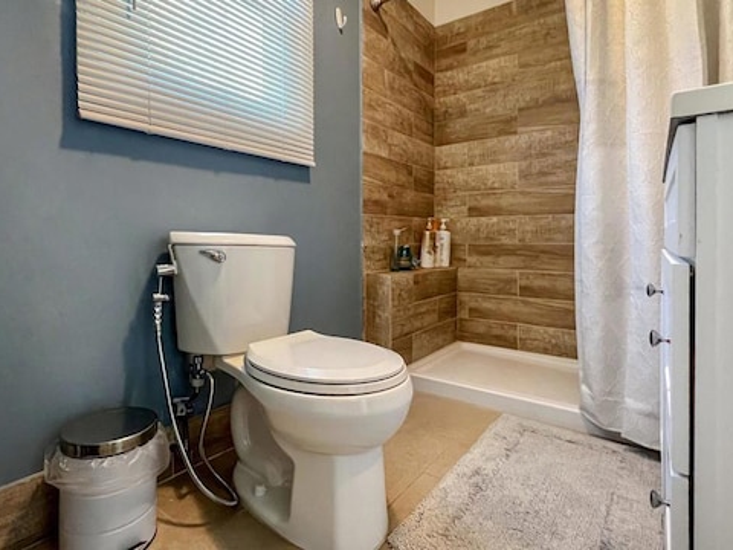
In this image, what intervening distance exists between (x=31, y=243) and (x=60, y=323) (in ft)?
0.68

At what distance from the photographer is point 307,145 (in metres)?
1.60

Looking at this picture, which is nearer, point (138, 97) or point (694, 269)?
point (694, 269)

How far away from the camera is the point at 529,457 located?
1.38m

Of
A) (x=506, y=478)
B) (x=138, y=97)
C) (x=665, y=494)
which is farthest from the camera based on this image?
(x=506, y=478)

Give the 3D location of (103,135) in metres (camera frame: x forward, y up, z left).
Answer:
(1.03, 0.38, 0.71)

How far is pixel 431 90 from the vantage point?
2520 millimetres

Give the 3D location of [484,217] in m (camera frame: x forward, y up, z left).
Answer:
(2.42, 0.34, -0.69)

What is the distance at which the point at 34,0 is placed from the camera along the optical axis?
0.89 metres

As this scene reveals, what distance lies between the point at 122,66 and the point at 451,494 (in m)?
1.50

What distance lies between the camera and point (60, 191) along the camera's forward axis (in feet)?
3.12

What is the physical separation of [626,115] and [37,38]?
1.73 m

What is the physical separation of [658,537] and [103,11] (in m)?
1.91

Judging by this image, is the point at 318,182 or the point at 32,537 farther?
the point at 318,182

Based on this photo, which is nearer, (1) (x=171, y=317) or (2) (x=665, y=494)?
(2) (x=665, y=494)

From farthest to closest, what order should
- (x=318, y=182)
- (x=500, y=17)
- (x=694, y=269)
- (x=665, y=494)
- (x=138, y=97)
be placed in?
(x=500, y=17), (x=318, y=182), (x=138, y=97), (x=665, y=494), (x=694, y=269)

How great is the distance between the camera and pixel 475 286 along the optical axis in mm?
2462

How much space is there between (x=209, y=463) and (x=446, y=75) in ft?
8.00

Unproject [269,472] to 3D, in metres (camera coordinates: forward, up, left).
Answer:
(1.11, -0.56, 0.28)

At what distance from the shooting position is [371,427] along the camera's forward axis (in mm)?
874

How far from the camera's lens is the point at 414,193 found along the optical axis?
237cm

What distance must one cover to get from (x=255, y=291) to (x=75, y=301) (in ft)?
1.53

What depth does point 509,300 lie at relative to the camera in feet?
7.77
